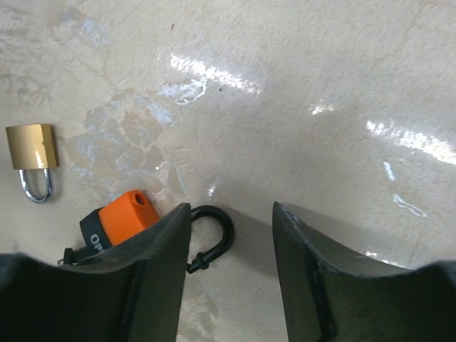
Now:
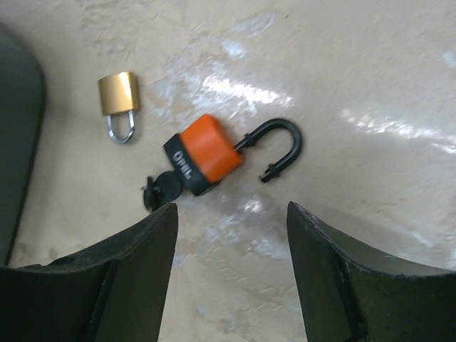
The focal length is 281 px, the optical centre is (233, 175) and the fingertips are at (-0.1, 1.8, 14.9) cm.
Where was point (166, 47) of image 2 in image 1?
[86, 98]
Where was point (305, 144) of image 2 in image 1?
[236, 236]
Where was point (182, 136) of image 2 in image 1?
[101, 214]
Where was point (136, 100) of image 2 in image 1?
[52, 158]
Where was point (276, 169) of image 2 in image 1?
[204, 262]
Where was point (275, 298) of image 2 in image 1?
out of view
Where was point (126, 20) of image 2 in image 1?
[39, 56]
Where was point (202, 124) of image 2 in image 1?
[123, 206]
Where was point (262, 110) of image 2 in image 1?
[193, 190]
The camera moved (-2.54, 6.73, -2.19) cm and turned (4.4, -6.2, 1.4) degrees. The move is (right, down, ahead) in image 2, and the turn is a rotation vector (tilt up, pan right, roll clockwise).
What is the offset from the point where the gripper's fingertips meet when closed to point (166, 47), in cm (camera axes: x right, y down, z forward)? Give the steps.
In image 1: (86, 98)
Lens distortion: small
Without the rotation = (86, 98) rotated by (-4.4, 6.2, -1.4) degrees = (123, 127)
Parallax in y = 127 - 47 = 80 px
Pixels from centre = 127 - 175 = -48 px
Depth = (focal length * move down - pixels from centre * move ahead) / parallax = (281 * 6.73 - (-48) * (-2.19)) / 80 = (1891.13 - 105.12) / 80 = 1786.01 / 80 = 22.3 cm
Right of the camera = (x - centre x) * depth / focal length = (166 - 233) * 22.3 / 281 = -5.3 cm
Down from the camera = (y - centre y) * depth / focal length = (47 - 175) * 22.3 / 281 = -10.2 cm
From the fingertips = (right, down, depth) - fingertips = (-5.3, -10.2, 22.3) - (-0.1, 1.8, 14.9) = (-5.2, -12.0, 7.4) cm
Between the fingers? no
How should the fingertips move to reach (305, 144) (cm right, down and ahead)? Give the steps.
In image 1: (236, 236)
Lens distortion: small
Without the rotation = (236, 236) rotated by (-4.4, 6.2, -1.4) degrees = (269, 259)
Parallax in y = 259 - 144 = 115 px
Pixels from centre = 259 - 175 = 84 px
Depth = (focal length * move down - pixels from centre * move ahead) / parallax = (281 * 6.73 - 84 * (-2.19)) / 115 = (1891.13 - (-183.96)) / 115 = 2075.09 / 115 = 18.0 cm
Right of the camera = (x - centre x) * depth / focal length = (305 - 233) * 18.0 / 281 = 4.6 cm
Down from the camera = (y - centre y) * depth / focal length = (144 - 175) * 18.0 / 281 = -2.0 cm
From the fingertips = (right, down, depth) - fingertips = (4.6, -2.0, 18.0) - (-0.1, 1.8, 14.9) = (4.7, -3.8, 3.1) cm
Between the fingers? no
